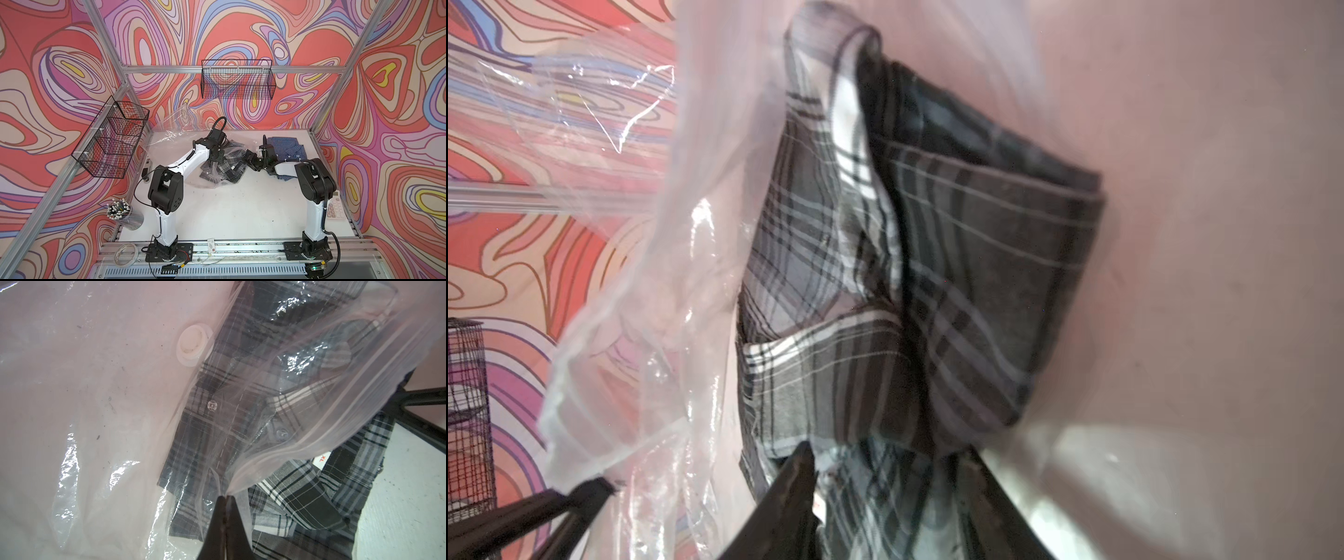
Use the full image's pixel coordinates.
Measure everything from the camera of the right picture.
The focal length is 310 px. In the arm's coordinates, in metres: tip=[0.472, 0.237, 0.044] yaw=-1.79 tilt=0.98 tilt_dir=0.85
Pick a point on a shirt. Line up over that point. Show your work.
Shirt: at (931, 290)
Going straight down, the gripper lands at: (887, 458)
Gap right in the picture ≈ 0.008 m
Gap up in the picture ≈ 0.048 m
Picture right, in the arm's axes = (cos(yaw), sin(yaw)) = (cos(-1.79), sin(-1.79)) = (-0.217, -0.976)
Picture up, in the arm's axes = (-sin(yaw), cos(yaw)) = (0.976, -0.217)
Move = gap right × picture right + gap up × picture up = 0.008 × (-0.217, -0.976) + 0.048 × (0.976, -0.217) = (0.045, -0.018) m
Goal = tip + move = (0.472, 0.237) + (0.045, -0.018) = (0.517, 0.219) m
Length of the move = √(0.045² + (-0.018)²) = 0.048 m
Already lined up (within 0.02 m)? 0.048 ≥ 0.02, so no
